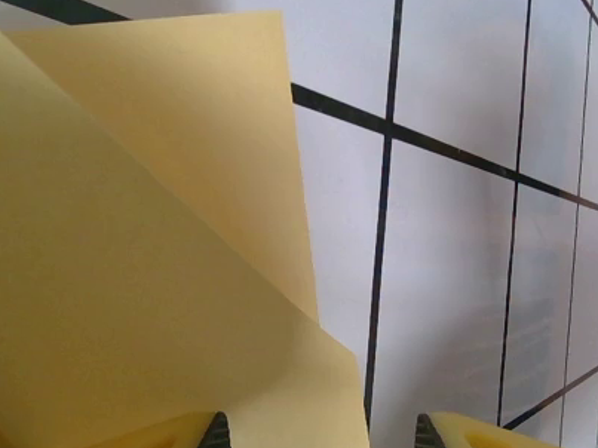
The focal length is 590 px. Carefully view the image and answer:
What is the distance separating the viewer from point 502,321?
0.723 feet

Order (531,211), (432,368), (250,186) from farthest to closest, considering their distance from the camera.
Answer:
1. (531,211)
2. (432,368)
3. (250,186)

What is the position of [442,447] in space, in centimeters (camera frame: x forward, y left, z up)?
(7.7, -1.9, -3.0)

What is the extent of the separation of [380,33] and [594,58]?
22.9 cm

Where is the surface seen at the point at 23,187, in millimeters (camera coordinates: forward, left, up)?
(74, 35, 5)

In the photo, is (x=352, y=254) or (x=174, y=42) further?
(x=352, y=254)

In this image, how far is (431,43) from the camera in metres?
0.163

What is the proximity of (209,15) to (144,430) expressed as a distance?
0.065 m

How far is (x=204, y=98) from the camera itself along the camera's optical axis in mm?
96

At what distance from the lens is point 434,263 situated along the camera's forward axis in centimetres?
17.2

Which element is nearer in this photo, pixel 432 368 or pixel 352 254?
pixel 352 254

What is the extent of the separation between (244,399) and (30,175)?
5.1 centimetres

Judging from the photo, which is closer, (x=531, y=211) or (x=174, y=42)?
(x=174, y=42)

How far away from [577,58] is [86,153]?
27.7 centimetres

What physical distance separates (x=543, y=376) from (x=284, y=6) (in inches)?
8.88

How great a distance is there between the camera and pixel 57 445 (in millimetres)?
80

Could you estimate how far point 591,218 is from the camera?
1.085 ft

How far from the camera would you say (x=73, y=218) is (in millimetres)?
79

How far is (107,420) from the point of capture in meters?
0.085

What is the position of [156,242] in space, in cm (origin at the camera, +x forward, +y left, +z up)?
(8.7, 2.1, -0.3)

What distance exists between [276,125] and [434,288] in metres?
0.086

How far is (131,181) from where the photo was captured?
8.3 cm

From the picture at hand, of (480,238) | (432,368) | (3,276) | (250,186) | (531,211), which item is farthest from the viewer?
(531,211)
